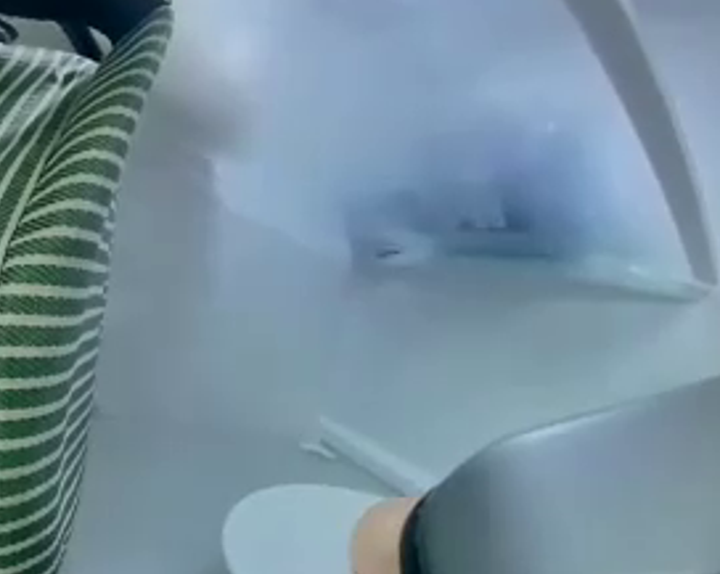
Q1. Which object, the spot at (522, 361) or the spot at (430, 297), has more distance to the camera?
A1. The spot at (430, 297)

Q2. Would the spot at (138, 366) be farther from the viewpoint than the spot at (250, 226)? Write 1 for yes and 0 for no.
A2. 0

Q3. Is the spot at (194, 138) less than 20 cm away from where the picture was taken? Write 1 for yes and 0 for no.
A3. 0

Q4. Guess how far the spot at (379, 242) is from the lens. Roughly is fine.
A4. 38 cm

